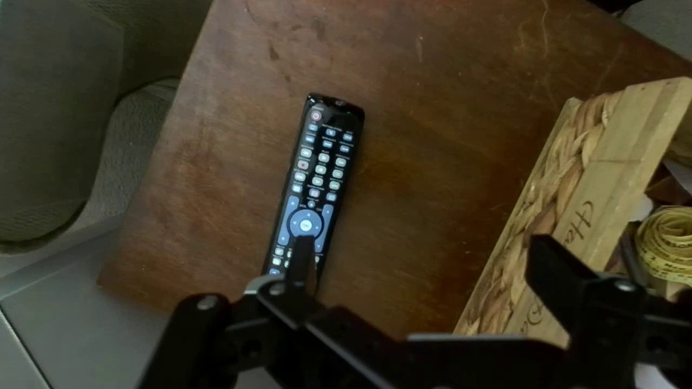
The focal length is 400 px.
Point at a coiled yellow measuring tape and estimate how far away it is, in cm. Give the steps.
Pixel: (667, 240)
Edge pixels: (663, 206), (663, 280)
Apparent span = 280 - 206 = 74 px
True span: about 6.3 cm
Distance = focal length * true span / apparent span = 400 * 6.3 / 74 = 34.1 cm
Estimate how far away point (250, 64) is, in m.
0.324
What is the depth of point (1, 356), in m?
0.262
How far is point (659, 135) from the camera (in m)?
0.232
